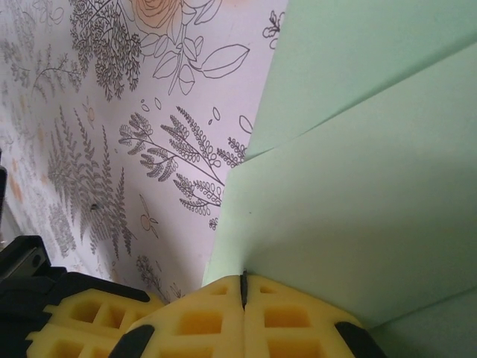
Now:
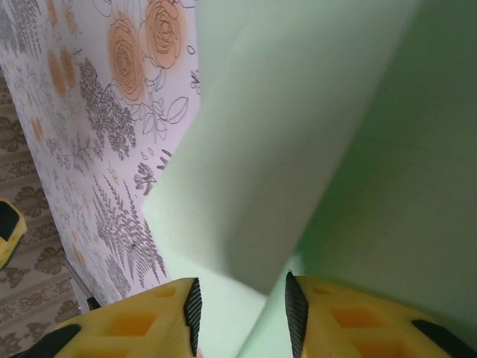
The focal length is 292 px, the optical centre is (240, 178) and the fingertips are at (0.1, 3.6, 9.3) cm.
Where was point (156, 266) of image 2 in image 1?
[120, 239]
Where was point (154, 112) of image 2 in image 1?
[182, 54]
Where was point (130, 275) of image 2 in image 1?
[80, 234]
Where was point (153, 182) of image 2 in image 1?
[147, 142]
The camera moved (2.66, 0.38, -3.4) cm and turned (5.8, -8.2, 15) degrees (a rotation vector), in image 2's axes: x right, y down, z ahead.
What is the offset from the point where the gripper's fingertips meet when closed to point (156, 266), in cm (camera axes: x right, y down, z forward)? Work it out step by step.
In image 1: (120, 239)
Lens distortion: small
Corrected for the turn = (120, 239) rotated by (-5.8, 8.2, -15) degrees = (186, 291)
Parallax in x = 186 - 156 = 30 px
Pixels from centre = 186 - 240 = -54 px
Depth = (focal length * move right - pixels from centre * move ahead) / parallax = (292 * 2.66 - (-54) * (-3.4)) / 30 = (776.72 - 183.6) / 30 = 593.12 / 30 = 19.8 cm
Right of the camera = (x - centre x) * depth / focal length = (156 - 240) * 19.8 / 292 = -5.7 cm
Down from the camera = (y - centre y) * depth / focal length = (266 - 178) * 19.8 / 292 = 6.0 cm
Offset = (right, down, depth) - fingertips = (-5.7, 6.0, 19.8) - (0.1, 3.6, 9.3) = (-5.8, 2.4, 10.5) cm
Would the fingertips close on that exact spot? no
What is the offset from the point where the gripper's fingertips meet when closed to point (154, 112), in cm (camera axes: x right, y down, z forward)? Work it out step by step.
In image 1: (182, 54)
Lens distortion: small
Corrected for the turn = (182, 54) rotated by (-5.8, 8.2, -15) degrees = (201, 102)
Parallax in x = 201 - 154 = 47 px
Pixels from centre = 201 - 240 = -39 px
Depth = (focal length * move right - pixels from centre * move ahead) / parallax = (292 * 2.66 - (-39) * (-3.4)) / 47 = (776.72 - 132.6) / 47 = 644.12 / 47 = 13.7 cm
Right of the camera = (x - centre x) * depth / focal length = (154 - 240) * 13.7 / 292 = -4.0 cm
Down from the camera = (y - centre y) * depth / focal length = (112 - 178) * 13.7 / 292 = -3.1 cm
Offset = (right, down, depth) - fingertips = (-4.0, -3.1, 13.7) - (0.1, 3.6, 9.3) = (-4.1, -6.7, 4.4) cm
Would the fingertips close on that exact spot? no
